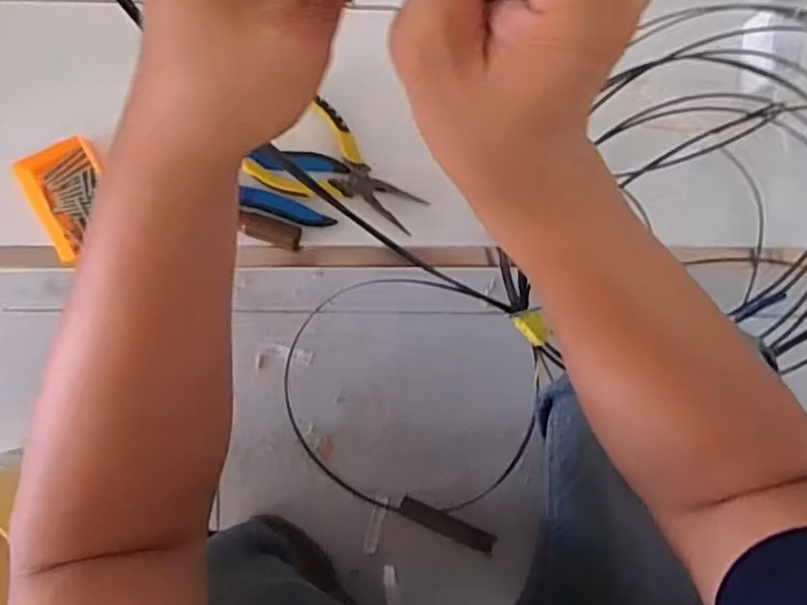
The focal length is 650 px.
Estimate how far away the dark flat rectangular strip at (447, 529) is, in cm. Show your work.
Endpoints: (400, 503), (492, 546)
Actual size ~ 12.2 cm
Size in the image = sqrt((492 - 400)**2 + (546 - 503)**2) = 102 px
Depth = focal length * actual size / size in the image = 650 * 12.2 / 102 = 77.7 cm
